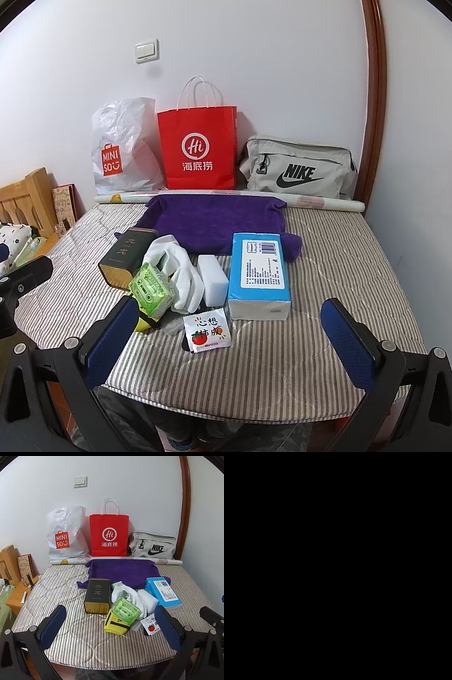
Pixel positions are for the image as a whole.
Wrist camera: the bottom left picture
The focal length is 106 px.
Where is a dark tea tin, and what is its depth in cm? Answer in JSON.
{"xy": [97, 595], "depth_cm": 32.3}
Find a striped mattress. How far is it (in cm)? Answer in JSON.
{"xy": [57, 590], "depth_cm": 41.9}
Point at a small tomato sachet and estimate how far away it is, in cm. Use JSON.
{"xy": [150, 625], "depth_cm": 29.1}
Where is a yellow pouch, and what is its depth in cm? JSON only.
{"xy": [115, 625], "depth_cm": 28.0}
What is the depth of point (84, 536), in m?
0.632
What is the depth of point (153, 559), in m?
0.619
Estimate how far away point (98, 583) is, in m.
0.376
